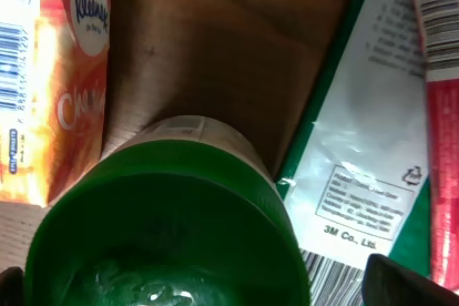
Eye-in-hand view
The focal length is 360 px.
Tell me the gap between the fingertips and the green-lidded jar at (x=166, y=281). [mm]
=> 17 millimeters.
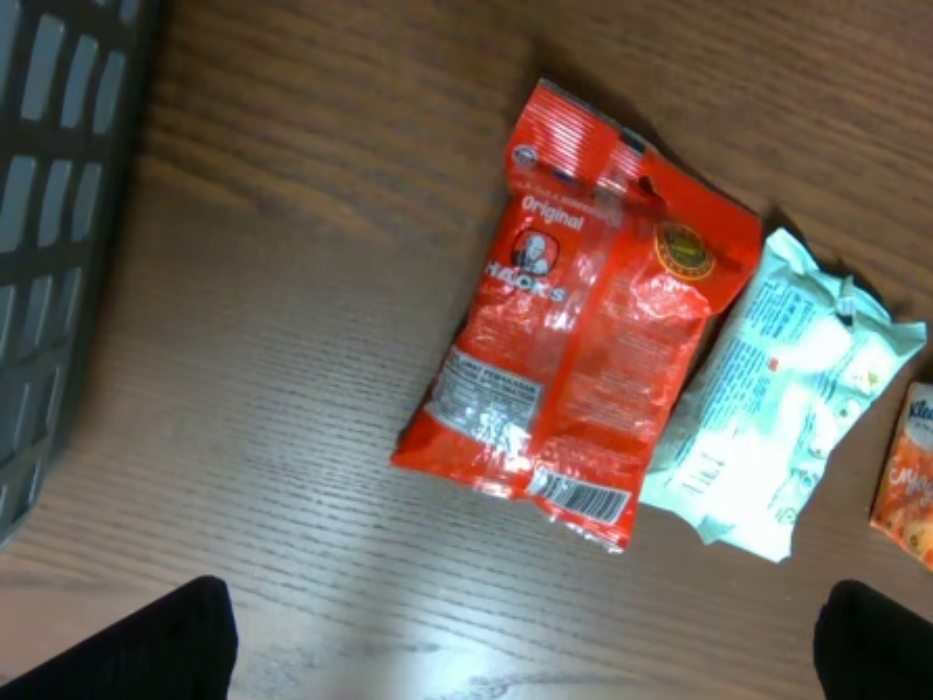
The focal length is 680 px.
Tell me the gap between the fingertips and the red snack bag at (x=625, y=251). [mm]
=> 188 millimeters.
